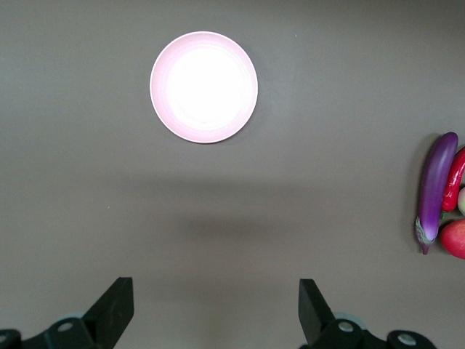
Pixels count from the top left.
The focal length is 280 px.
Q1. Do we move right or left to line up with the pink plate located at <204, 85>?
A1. Left, as far as I can tell.

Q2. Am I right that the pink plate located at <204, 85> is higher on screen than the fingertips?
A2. Yes.

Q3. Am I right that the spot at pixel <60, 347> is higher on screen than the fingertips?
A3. No.

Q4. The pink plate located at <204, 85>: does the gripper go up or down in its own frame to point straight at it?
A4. Go up.

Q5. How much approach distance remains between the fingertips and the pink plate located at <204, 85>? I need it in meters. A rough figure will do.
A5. Roughly 0.38 meters.

